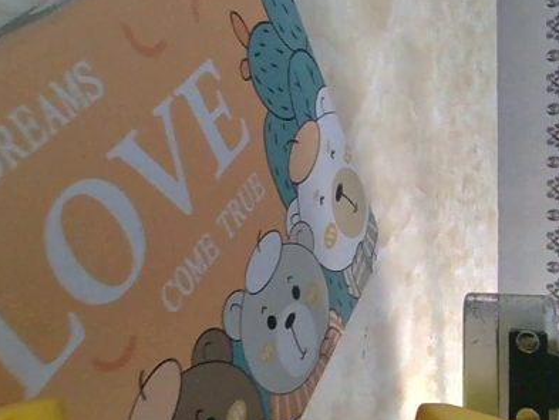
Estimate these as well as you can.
Could you estimate how far the point at (528, 389) is from the camera? I need it in centimetres. Answer in JSON. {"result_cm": 15.7}
What's the distance to the point at (67, 258) from the camera position? I need it in centimetres. Answer in JSON. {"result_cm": 10.2}
Depth check: which is nearer the camera, the point at (538, 155) or the point at (428, 265)? Answer in JSON. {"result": "point at (428, 265)"}
What is the true 3D distance from the point at (160, 382) to the point at (528, 389)? I need it in centimetres. Answer in JSON. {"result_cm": 10.1}
Work out how far the point at (63, 134) is from the camera's viewpoint. I need it in centimetres. Answer in JSON. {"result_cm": 10.1}
Depth of the point at (181, 303) from the viewer? I need it in centimetres. Answer in JSON. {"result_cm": 12.7}
